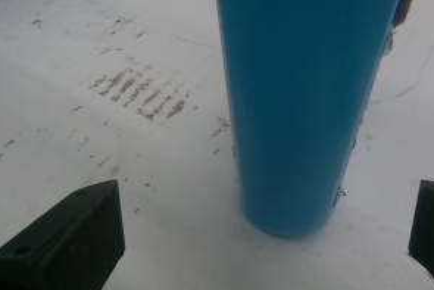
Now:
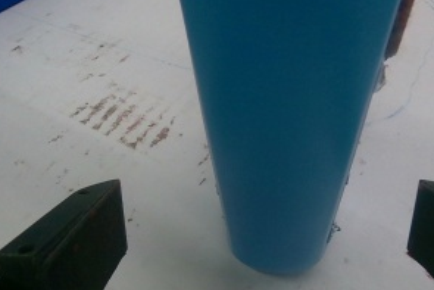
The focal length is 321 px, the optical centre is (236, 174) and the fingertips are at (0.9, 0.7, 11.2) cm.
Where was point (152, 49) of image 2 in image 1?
[168, 25]
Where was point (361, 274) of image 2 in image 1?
[362, 241]
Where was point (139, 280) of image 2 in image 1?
[151, 251]
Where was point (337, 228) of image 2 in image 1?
[343, 193]
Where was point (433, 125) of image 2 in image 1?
out of view
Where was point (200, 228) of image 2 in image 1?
[213, 195]
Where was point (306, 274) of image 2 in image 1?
[312, 236]
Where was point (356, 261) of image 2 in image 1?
[359, 227]
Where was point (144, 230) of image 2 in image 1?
[160, 195]
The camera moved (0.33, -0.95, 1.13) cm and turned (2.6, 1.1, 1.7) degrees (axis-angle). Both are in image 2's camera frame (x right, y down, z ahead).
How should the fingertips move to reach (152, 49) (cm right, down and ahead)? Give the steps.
Match in image 1: (168, 25)
Lens distortion: small
Corrected for the turn = (168, 25) rotated by (-2.6, -1.1, -1.7) degrees = (159, 44)
Disparity in x = 159 - 152 = 7 px, too small to triangulate
Depth ≈ 29.5 cm
Right of the camera = (x - centre x) * depth / focal length = (152 - 236) * 29.5 / 321 = -7.7 cm
Down from the camera = (y - centre y) * depth / focal length = (49 - 174) * 29.5 / 321 = -11.5 cm
From the fingertips = (right, down, depth) - fingertips = (-7.7, -11.5, 29.5) - (0.9, 0.7, 11.2) = (-8.6, -12.2, 18.3) cm
If I closed now, would that point be between the fingertips? no
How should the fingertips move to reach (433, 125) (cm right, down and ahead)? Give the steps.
Match in image 1: out of view, so can't triangulate
Depth ≈ 21.9 cm
Right of the camera ≈ 13.6 cm
Down from the camera ≈ -3.4 cm
From the fingertips = (right, down, depth) - fingertips = (13.6, -3.4, 21.9) - (0.9, 0.7, 11.2) = (12.7, -4.1, 10.7) cm
If I closed now, would that point be between the fingertips? no
